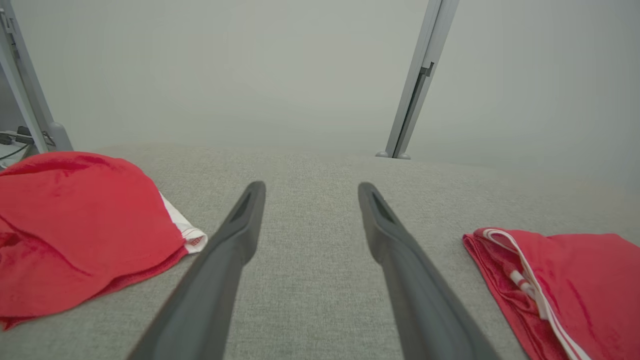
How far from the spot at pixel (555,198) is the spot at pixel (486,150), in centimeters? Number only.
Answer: 42.3
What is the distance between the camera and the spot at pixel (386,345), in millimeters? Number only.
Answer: 171
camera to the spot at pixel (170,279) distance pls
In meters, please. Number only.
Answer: 0.193
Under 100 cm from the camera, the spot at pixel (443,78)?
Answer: yep
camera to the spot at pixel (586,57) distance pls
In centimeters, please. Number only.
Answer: 60.1
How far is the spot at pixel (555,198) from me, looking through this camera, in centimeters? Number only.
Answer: 36.9
